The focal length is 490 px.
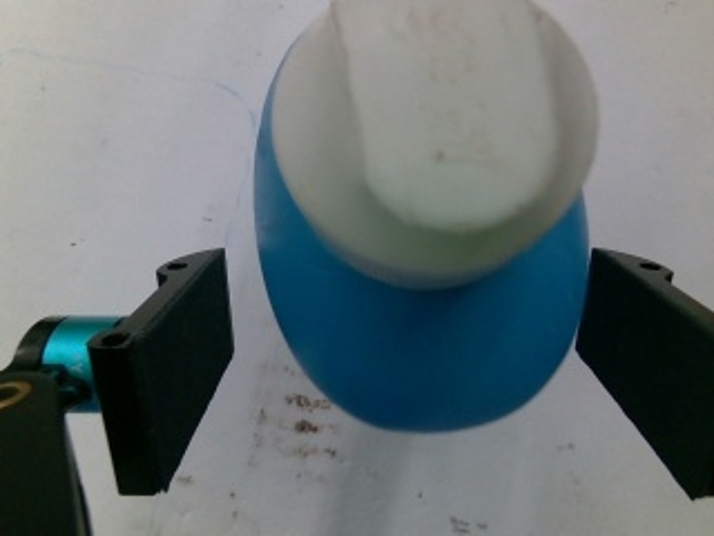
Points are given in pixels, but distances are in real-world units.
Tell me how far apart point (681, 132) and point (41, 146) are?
33.7 cm

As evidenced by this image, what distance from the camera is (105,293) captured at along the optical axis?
0.244m

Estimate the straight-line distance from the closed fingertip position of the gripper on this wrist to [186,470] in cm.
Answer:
16.7

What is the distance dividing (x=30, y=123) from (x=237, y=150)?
0.389ft

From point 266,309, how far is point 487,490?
0.131m

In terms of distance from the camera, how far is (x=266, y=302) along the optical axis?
23.8 centimetres

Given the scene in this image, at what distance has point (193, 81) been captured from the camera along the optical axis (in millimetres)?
265

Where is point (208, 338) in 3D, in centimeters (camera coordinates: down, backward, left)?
(1.4, -9.5, 2.9)

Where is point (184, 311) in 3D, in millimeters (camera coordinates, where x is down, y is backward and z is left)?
(8, -84, 30)

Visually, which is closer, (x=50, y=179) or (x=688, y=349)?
(x=688, y=349)

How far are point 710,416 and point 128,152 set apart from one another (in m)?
0.270

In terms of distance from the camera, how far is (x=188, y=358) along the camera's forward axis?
8.6 centimetres

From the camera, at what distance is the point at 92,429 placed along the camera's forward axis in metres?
0.231

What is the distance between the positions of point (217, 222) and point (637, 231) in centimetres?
20.8

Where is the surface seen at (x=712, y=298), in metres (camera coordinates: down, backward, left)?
(0.014, -0.225, -0.168)

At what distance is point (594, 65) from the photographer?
0.824ft

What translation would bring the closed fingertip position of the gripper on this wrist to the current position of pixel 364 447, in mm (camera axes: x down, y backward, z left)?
(75, -108, 8)

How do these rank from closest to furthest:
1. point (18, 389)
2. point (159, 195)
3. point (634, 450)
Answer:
point (18, 389), point (634, 450), point (159, 195)

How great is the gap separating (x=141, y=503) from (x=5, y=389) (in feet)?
0.621

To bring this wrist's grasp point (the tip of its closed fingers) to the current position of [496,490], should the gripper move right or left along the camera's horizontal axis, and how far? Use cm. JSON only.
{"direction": "right", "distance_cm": 5.1}

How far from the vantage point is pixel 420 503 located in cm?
21.5

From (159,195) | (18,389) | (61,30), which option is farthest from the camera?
(61,30)

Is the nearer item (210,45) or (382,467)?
(382,467)

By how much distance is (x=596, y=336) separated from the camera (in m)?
0.104

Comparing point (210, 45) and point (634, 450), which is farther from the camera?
point (210, 45)

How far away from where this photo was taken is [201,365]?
9.2 cm

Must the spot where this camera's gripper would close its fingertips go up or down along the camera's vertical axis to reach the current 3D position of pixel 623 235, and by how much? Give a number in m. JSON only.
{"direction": "up", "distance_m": 0.023}
